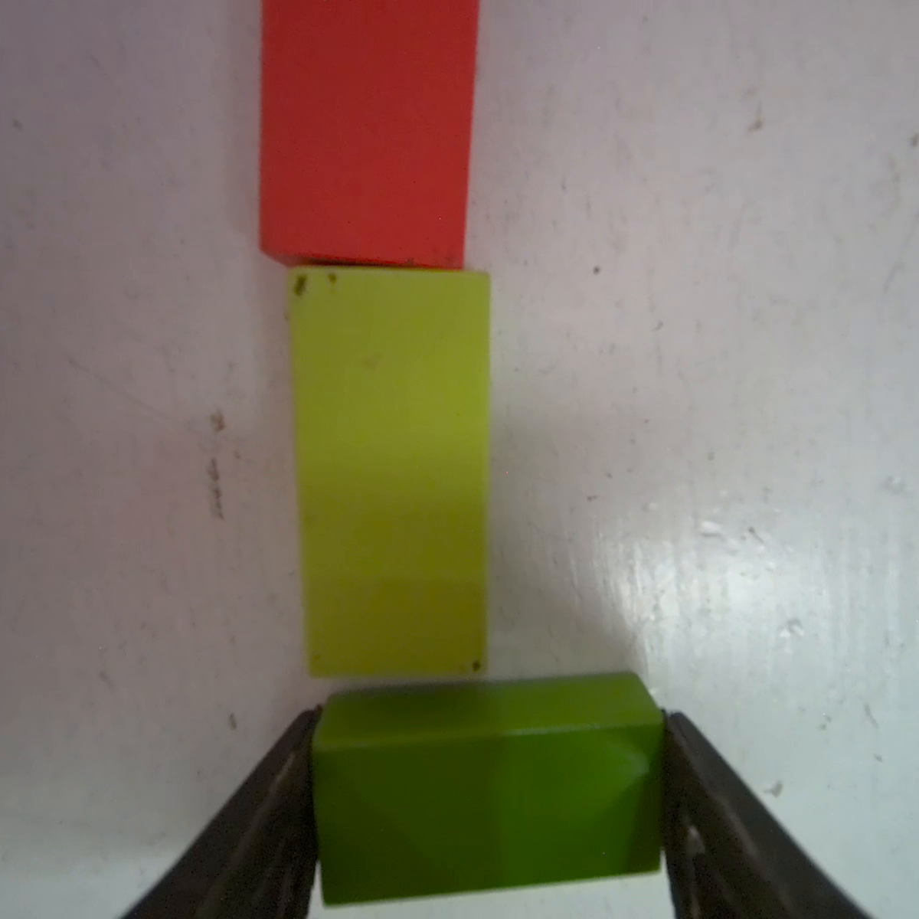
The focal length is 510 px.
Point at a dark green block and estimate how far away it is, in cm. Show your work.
Location: (485, 795)
Endpoints: (314, 800), (662, 771)
Span in the image = √((662 - 314)² + (800 - 771)²) = 349 px
True span ≈ 5.7 cm
Depth = focal length · true span / span in the image = 510 · 5.7 / 349 = 8.3 cm
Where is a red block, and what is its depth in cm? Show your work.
Location: (366, 127)
Endpoints: (260, 130), (471, 134)
Span in the image = √((471 - 260)² + (134 - 130)²) = 211 px
True span ≈ 2.9 cm
Depth = focal length · true span / span in the image = 510 · 2.9 / 211 = 7.0 cm
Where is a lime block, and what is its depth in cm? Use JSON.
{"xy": [393, 469], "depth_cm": 7.8}
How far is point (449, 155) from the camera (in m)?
0.072
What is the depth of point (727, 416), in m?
0.094
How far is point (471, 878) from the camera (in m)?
0.085
